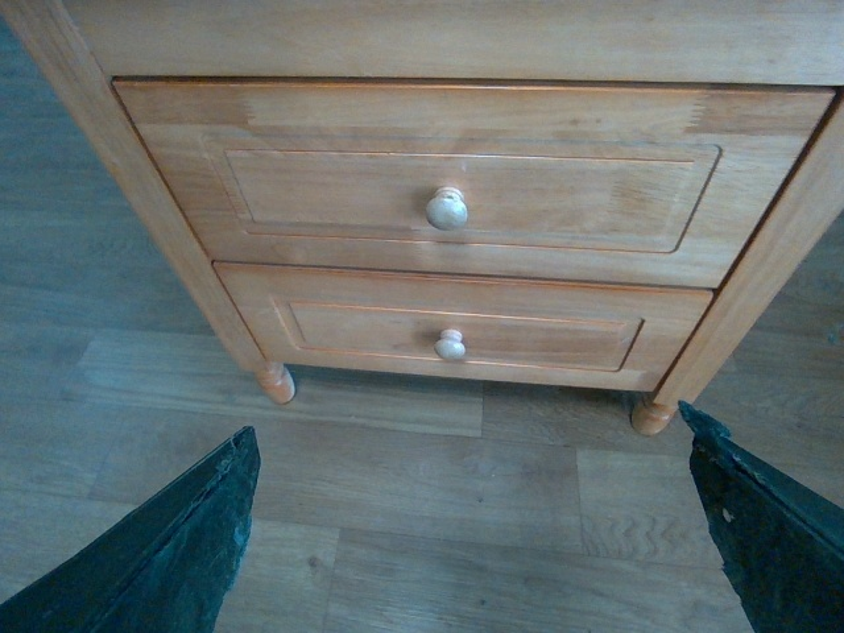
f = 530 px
Question: Please say if the drawer at 329,183 is on the left or right of the tool.
Answer: left

Question: Teleop check — nudging the hand 40 centimetres forward, would it still be short of the drawer at 329,183? Yes or no?
Answer: no

